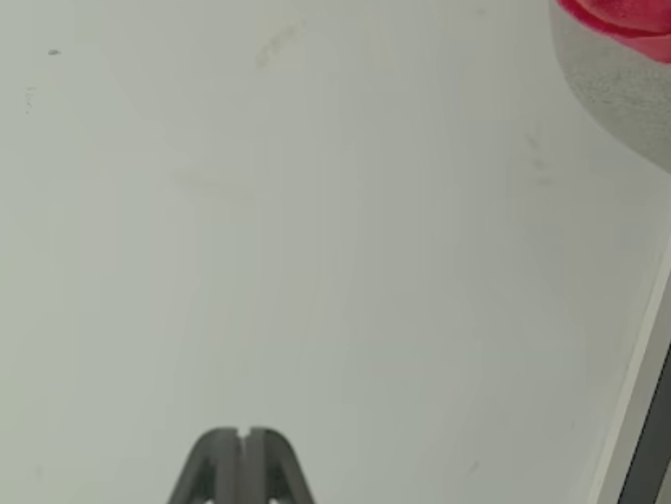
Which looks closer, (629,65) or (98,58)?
(629,65)

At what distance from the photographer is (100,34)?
1.992 ft

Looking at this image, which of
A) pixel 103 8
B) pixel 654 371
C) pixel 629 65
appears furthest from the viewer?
pixel 654 371

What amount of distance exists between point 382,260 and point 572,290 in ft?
0.57

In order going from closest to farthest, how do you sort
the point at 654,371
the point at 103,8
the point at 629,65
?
the point at 629,65
the point at 103,8
the point at 654,371

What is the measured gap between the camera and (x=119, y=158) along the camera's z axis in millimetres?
629

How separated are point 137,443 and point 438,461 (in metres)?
0.28

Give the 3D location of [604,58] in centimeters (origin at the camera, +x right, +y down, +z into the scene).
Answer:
(11.0, -7.8, 35.5)

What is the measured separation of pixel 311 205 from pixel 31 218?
227 mm

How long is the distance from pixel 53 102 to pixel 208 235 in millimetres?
156

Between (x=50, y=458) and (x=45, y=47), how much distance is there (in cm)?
34.5

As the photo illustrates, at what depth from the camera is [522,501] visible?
758 mm

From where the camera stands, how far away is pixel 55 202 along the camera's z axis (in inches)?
24.67

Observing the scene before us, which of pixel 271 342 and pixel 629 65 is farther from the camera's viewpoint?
pixel 271 342

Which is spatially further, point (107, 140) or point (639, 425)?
point (639, 425)

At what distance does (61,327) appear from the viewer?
648 millimetres

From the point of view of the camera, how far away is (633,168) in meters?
0.70

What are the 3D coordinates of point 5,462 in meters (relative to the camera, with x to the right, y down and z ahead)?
(-0.300, 0.188, 0.665)

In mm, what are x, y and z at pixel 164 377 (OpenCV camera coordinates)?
(-151, 109, 672)

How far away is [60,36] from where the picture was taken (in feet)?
1.98

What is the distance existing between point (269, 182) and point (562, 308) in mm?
283

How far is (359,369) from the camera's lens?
700 mm

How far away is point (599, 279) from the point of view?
71.8 cm
